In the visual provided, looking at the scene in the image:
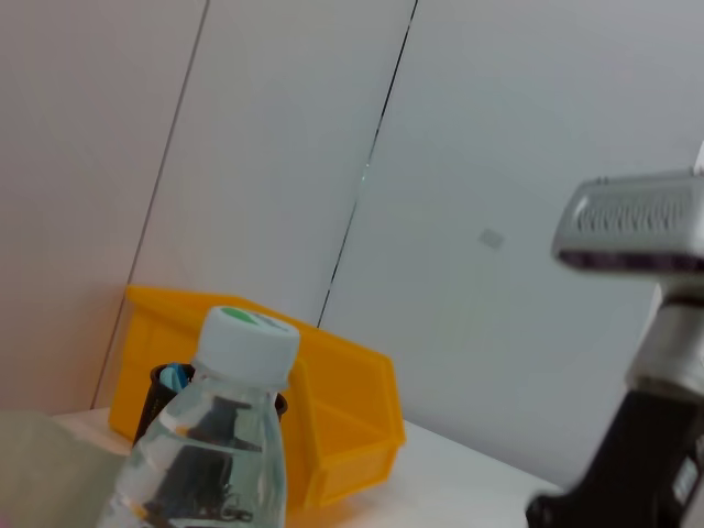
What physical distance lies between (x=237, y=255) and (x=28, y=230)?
10.66 inches

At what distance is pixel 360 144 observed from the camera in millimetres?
914

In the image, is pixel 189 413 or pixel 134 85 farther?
pixel 134 85

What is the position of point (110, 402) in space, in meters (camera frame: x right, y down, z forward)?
(-0.212, 0.122, 0.609)

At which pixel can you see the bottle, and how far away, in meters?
(220, 440), 0.208 meters

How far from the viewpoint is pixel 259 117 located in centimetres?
68.8

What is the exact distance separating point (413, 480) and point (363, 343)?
0.30 m

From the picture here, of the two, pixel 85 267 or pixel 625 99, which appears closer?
pixel 85 267

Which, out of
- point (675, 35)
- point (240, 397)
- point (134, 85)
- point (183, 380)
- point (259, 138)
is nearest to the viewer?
point (240, 397)

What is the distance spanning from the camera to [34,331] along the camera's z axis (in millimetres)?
511

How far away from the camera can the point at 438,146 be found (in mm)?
917

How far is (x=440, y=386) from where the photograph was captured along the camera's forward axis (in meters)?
0.91

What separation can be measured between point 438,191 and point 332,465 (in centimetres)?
53.2

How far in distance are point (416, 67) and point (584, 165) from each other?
0.866 ft

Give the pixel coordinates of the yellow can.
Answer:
[340,418]

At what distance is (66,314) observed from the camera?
0.54 meters

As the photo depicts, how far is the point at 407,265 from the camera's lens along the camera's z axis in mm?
929

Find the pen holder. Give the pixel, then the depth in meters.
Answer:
(165, 384), 0.394 meters

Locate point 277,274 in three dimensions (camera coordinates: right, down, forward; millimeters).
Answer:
(-83, 9, 820)

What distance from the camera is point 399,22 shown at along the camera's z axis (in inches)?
35.75
